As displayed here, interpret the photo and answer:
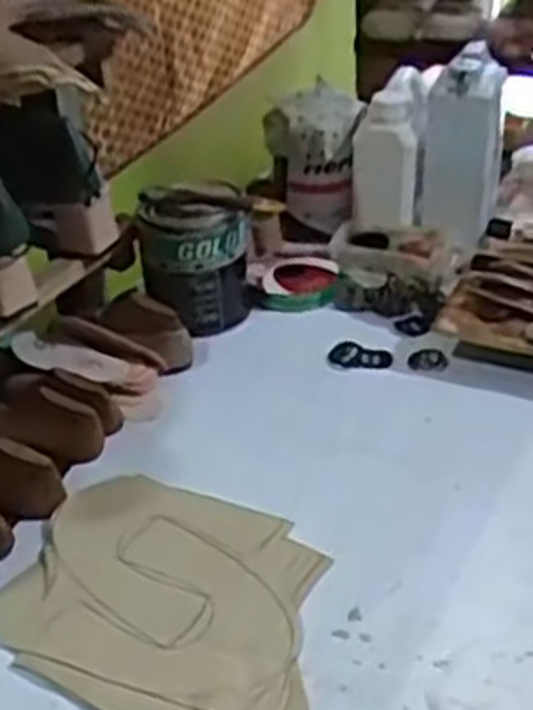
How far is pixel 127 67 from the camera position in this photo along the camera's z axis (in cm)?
162.7

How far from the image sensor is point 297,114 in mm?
1219

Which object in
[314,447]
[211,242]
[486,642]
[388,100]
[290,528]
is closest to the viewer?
[486,642]

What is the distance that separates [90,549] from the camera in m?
0.848

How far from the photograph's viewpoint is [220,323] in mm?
1113

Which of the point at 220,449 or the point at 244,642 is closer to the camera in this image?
the point at 244,642

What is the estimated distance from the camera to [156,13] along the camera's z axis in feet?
5.398

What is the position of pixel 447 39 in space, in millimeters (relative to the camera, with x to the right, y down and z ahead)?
(247, -431, 1504)

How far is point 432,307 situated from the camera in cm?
112.0

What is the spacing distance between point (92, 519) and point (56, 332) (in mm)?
269

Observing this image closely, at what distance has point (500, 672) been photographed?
73.5 centimetres

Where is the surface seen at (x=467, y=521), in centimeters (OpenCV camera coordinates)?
(16.2, 13.5, 87.3)

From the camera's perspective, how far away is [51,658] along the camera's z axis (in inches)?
29.50

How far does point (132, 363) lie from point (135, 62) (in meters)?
0.751

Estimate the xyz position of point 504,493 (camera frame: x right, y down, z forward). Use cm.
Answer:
(19.7, 11.6, 89.8)

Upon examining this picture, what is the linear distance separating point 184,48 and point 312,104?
0.583 metres

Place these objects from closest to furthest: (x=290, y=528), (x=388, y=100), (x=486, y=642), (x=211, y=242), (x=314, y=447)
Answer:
(x=486, y=642) < (x=290, y=528) < (x=314, y=447) < (x=211, y=242) < (x=388, y=100)

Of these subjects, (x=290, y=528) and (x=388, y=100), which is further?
(x=388, y=100)

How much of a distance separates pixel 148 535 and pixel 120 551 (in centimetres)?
2.6

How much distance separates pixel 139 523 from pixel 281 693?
0.210 m

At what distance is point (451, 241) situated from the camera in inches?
47.61

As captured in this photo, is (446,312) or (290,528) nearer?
(290,528)

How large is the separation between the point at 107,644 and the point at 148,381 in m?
0.335
